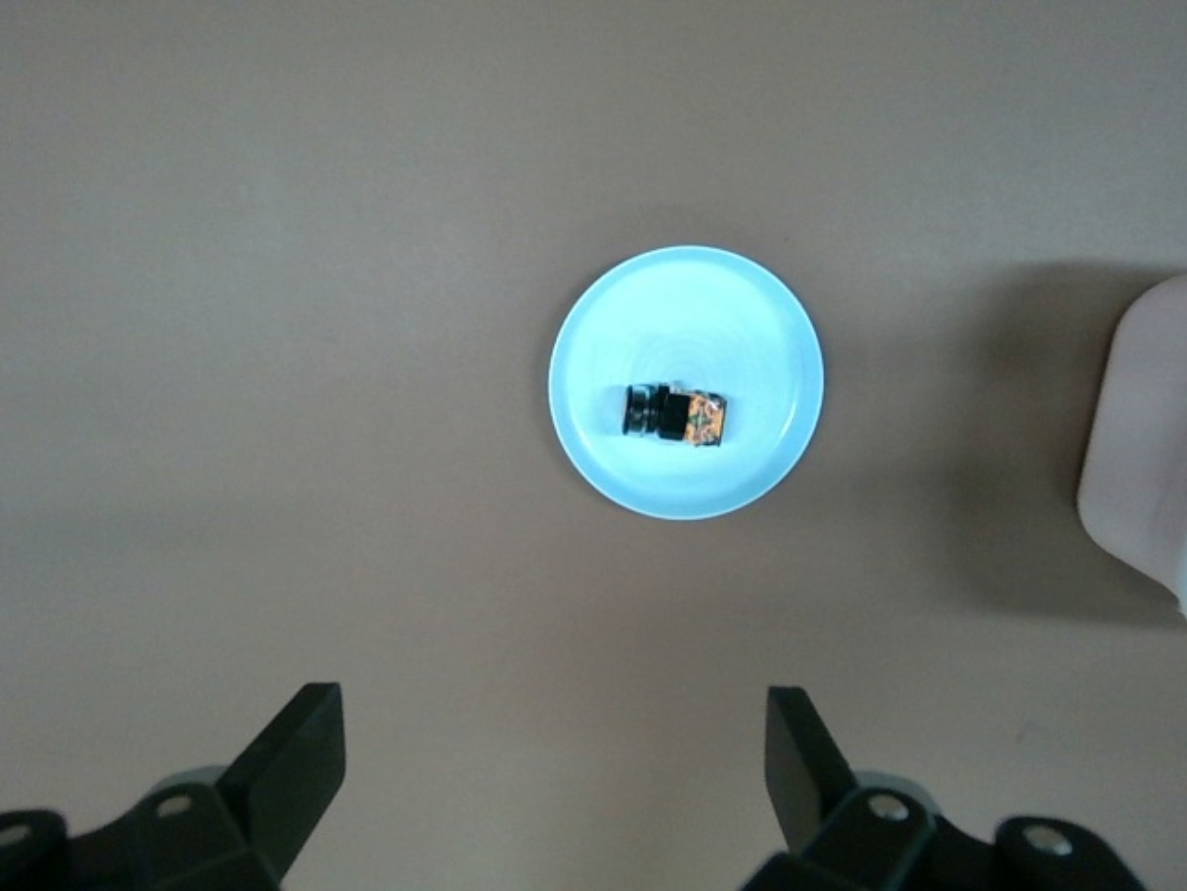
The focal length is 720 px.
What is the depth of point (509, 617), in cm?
54.1
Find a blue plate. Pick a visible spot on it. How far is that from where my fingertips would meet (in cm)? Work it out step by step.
Where the fingertips would meet: at (554, 725), depth ≈ 16.4 cm
Blue plate: at (690, 316), depth ≈ 49.0 cm
Forward = object depth − fingertip depth = 49.0 − 16.4 = 32.6 cm
Right of the fingertips ≈ 7.3 cm
Down from the fingertips ≈ -15.5 cm
Straight-line distance = √(forward² + right² + down²) = √(32.6² + 7.3² + (-15.5)²) = 36.8 cm
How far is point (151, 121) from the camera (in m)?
0.476
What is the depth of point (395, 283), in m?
0.495
